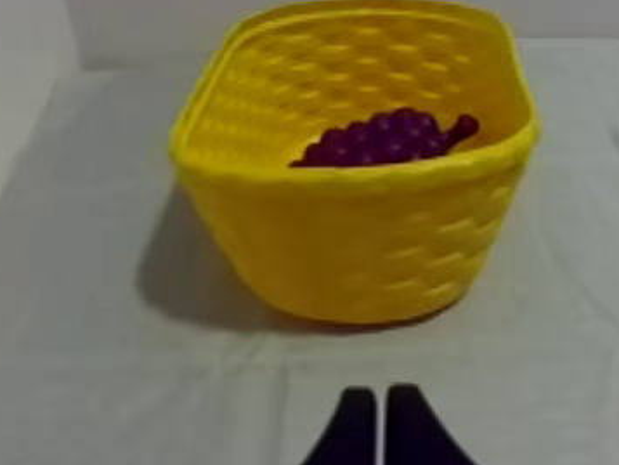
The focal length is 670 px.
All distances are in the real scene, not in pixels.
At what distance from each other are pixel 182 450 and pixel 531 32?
1.797 feet

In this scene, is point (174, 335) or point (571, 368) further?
point (174, 335)

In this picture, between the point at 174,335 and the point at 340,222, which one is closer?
the point at 340,222

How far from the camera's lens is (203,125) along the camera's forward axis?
0.40 meters

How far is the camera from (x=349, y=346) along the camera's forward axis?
14.60 inches

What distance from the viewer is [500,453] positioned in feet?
1.00

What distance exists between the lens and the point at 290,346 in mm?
376

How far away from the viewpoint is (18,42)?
0.59 m

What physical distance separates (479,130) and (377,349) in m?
0.17

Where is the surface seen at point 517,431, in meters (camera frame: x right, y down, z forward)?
(0.103, 0.098, 0.312)

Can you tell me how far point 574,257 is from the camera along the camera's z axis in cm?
40.2

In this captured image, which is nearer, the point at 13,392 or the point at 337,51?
the point at 13,392

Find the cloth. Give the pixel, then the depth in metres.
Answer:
(92, 445), 0.337 metres

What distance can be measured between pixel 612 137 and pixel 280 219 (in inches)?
12.72

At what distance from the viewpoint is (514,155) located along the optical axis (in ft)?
1.01

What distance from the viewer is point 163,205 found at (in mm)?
499

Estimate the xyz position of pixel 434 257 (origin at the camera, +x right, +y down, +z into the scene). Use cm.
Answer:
(6.4, 1.3, 34.0)

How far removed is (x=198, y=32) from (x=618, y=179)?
456mm
